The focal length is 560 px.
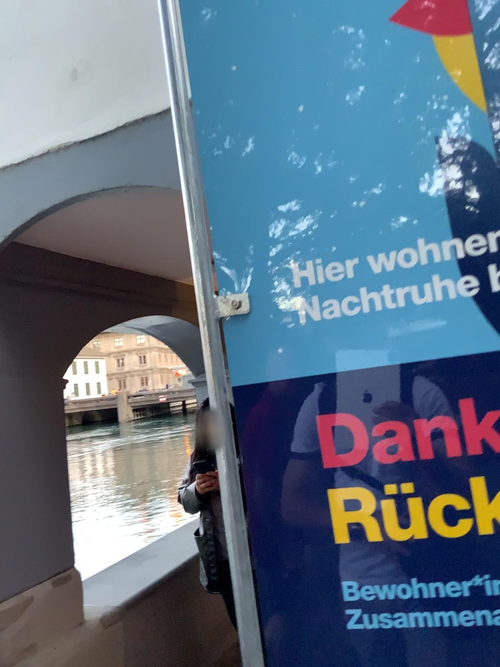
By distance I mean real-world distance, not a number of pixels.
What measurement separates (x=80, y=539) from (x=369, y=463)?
273cm

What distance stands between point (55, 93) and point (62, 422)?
48.5 inches

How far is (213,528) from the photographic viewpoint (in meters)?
2.48

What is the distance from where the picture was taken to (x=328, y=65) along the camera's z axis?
767mm

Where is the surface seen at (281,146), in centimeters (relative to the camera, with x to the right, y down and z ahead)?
(5, -25, 78)

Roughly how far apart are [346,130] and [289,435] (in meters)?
0.42

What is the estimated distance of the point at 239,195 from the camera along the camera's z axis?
79 cm

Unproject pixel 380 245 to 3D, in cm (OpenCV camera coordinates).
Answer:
(17, -11, 74)

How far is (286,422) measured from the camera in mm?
756

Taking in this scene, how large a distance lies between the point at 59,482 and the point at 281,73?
1864mm

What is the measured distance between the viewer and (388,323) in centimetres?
73

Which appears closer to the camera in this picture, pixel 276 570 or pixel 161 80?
pixel 276 570

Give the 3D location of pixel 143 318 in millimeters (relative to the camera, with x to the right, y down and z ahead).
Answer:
(-533, -42, 2803)

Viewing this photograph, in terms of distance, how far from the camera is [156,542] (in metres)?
2.99

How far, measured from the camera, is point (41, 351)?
2.22 m

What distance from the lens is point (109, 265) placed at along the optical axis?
2615 mm

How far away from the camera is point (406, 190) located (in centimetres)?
73

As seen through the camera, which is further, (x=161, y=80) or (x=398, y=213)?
(x=161, y=80)

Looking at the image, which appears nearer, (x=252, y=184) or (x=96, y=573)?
(x=252, y=184)

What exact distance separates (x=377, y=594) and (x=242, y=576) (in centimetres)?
18

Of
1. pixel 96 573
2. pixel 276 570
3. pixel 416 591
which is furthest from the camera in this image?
pixel 96 573

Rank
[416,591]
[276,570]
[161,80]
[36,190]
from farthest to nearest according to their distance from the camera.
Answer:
[36,190], [161,80], [276,570], [416,591]

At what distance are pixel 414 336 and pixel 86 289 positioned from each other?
2014 millimetres
